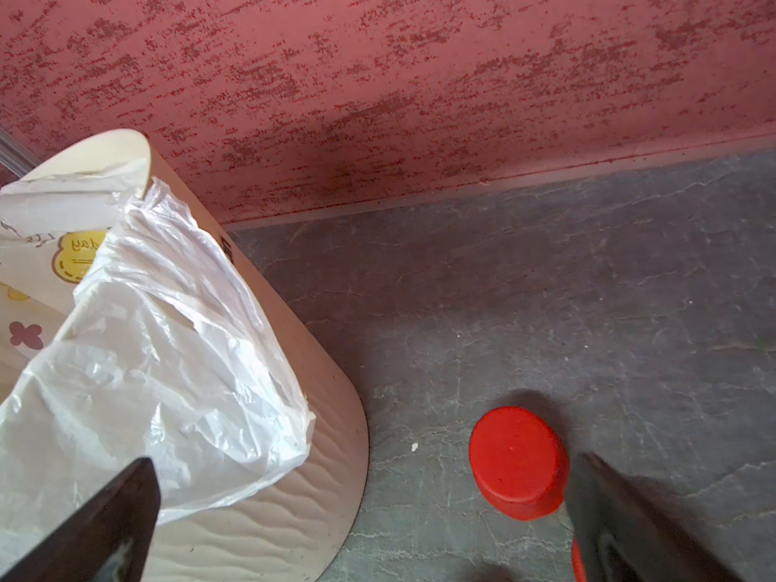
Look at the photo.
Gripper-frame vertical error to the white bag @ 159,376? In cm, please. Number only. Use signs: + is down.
3.5
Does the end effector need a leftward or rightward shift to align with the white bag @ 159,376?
left
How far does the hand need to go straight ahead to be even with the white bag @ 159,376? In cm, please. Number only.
7.0
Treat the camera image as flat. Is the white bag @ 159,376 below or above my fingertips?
above
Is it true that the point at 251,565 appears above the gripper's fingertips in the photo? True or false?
false
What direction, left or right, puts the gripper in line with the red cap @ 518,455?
right
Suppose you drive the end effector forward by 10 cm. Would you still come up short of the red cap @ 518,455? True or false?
true
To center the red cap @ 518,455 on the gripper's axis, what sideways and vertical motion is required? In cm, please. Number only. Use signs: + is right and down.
11.4, 17.6
